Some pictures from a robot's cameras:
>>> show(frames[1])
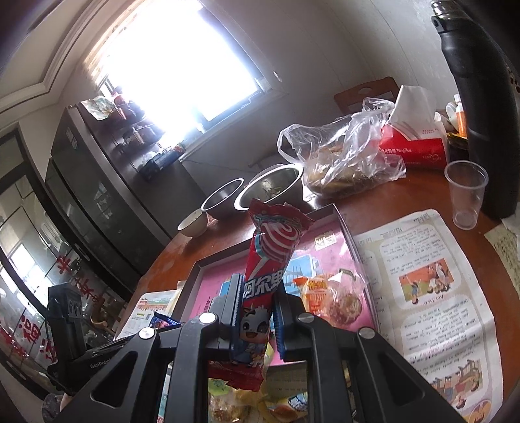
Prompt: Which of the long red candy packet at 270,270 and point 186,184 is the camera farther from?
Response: I think point 186,184.

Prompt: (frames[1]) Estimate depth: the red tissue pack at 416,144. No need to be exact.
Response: Estimated at 26 cm.

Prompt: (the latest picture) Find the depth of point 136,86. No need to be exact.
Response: Around 109 cm.

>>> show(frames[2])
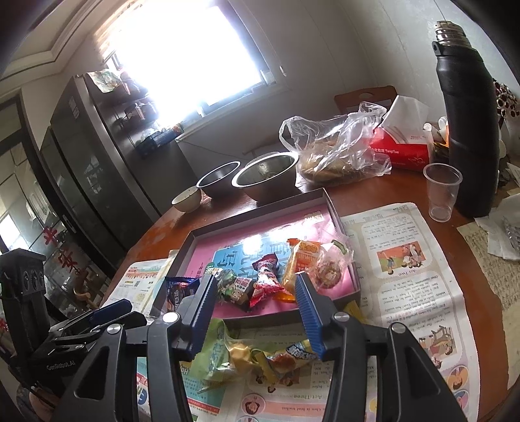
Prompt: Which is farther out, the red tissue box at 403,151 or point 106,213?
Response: My answer is point 106,213.

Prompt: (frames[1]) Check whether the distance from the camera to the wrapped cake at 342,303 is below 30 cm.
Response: yes

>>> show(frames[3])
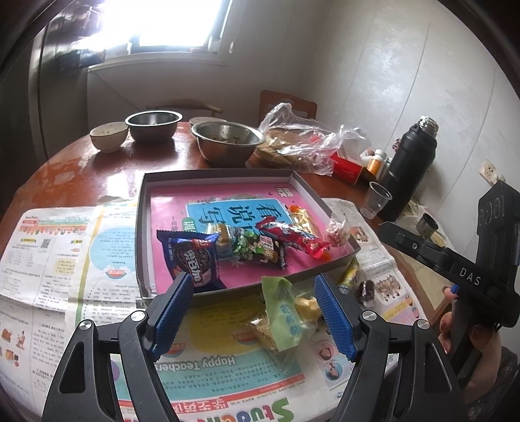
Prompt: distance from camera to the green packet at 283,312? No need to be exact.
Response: It's 19 cm away.

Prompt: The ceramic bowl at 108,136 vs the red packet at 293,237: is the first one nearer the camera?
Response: no

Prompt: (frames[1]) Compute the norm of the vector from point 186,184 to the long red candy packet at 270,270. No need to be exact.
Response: approx 141 cm

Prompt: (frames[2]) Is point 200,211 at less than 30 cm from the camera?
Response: no

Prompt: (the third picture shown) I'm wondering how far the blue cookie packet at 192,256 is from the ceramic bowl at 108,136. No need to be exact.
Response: roughly 40 cm

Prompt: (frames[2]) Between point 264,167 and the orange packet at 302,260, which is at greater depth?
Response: Point 264,167, I'd say.

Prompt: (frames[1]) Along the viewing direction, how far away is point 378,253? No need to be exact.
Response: 23 cm from the camera.

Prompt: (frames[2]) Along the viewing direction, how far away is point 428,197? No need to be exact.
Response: 26 cm.

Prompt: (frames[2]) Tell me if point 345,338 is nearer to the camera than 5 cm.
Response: no

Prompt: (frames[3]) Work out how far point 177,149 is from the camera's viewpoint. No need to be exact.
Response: About 47 cm from the camera.

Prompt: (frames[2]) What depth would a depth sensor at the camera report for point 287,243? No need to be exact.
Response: Estimated at 32 cm.

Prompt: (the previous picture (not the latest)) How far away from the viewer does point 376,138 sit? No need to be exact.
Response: 36 cm.

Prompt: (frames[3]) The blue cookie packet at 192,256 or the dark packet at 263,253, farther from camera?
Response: The dark packet is further.

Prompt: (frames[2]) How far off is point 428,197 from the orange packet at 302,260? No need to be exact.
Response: 27 cm

